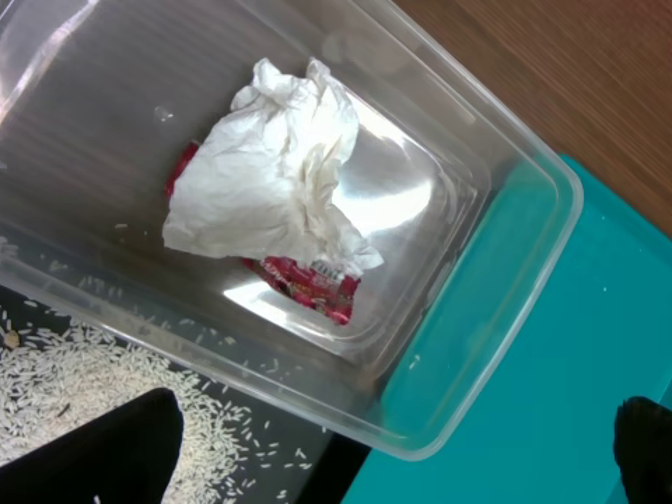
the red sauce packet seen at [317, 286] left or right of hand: Left.
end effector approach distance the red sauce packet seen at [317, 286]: 6.6 inches.
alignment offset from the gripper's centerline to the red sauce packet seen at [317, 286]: Left 2.0 inches, down 2.6 inches.
